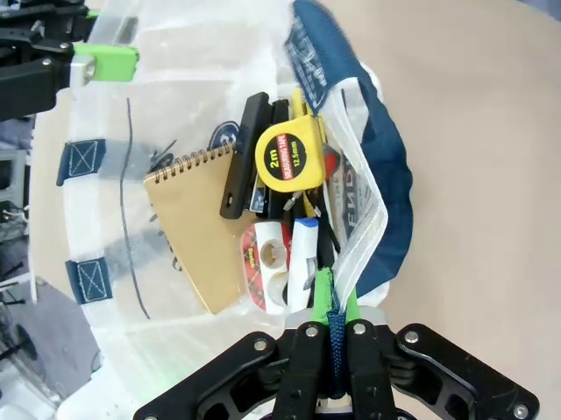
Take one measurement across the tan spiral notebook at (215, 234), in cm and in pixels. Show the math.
Actual span ≈ 14.8 cm
Edges: (184, 155), (240, 294)
Span in pixels = √((240 - 184)² + (294 - 155)²) = 150 px
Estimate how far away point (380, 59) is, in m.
0.300
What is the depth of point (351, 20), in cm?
29.8
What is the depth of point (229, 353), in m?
0.094
